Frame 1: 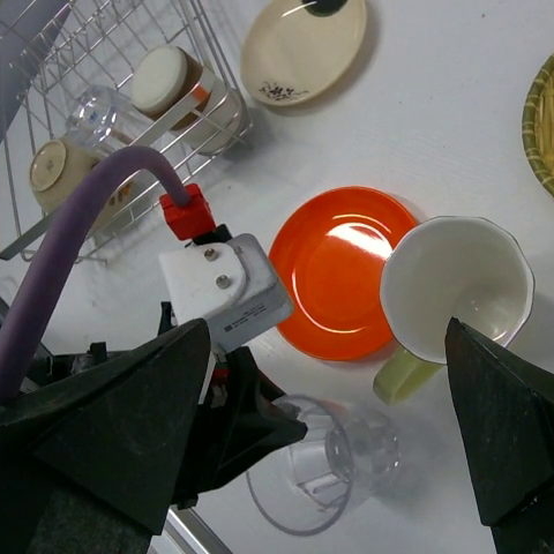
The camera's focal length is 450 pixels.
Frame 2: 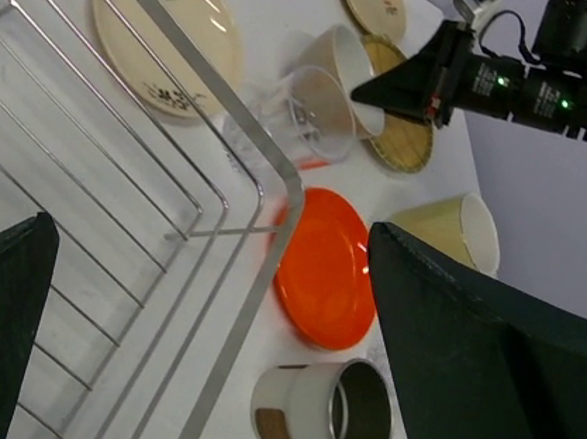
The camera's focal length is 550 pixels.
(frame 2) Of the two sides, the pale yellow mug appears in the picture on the right.
